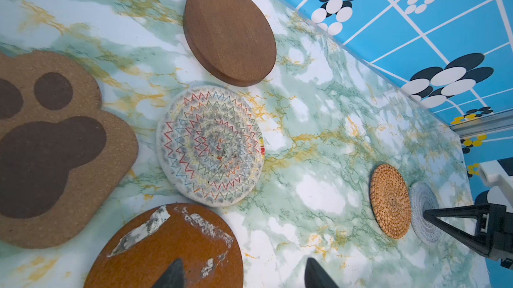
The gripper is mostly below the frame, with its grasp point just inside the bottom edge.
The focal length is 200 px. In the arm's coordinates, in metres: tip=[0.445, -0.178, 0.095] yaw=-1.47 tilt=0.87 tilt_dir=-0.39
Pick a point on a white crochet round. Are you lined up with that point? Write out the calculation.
White crochet round: pixel (211, 144)
Going straight down, the gripper lands at: (197, 248)
Error right in the image ≈ 0.008 m
Error up in the image ≈ 0.082 m
Image right, in the arm's axes = (cos(yaw), sin(yaw)) = (cos(-1.47), sin(-1.47)) = (0.101, -0.995)
Image up, in the arm's axes = (-sin(yaw), cos(yaw)) = (0.995, 0.101)
Move = error right * image right + error up * image up = 0.008 * (0.101, -0.995) + 0.082 * (0.995, 0.101) = (0.082, 0.000) m
Target = tip + move = (0.445, -0.178) + (0.082, 0.000) = (0.527, -0.178) m
Length of the move = sqrt(0.082^2 + 0.000^2) = 0.082 m
Lined up (within 0.02 m)? 0.082 >= 0.02, so no
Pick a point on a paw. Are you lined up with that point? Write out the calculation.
Paw: pixel (26, 139)
Going straight down, the gripper lands at: (197, 248)
Error right in the image ≈ -0.111 m
Error up in the image ≈ 0.066 m
Image right, in the arm's axes = (cos(yaw), sin(yaw)) = (cos(-1.47), sin(-1.47)) = (0.101, -0.995)
Image up, in the arm's axes = (-sin(yaw), cos(yaw)) = (0.995, 0.101)
Move = error right * image right + error up * image up = -0.111 * (0.101, -0.995) + 0.066 * (0.995, 0.101) = (0.054, 0.117) m
Target = tip + move = (0.445, -0.178) + (0.054, 0.117) = (0.499, -0.061) m
Length of the move = sqrt(0.054^2 + 0.117^2) = 0.129 m
Lined up (within 0.02 m)? 0.129 >= 0.02, so no
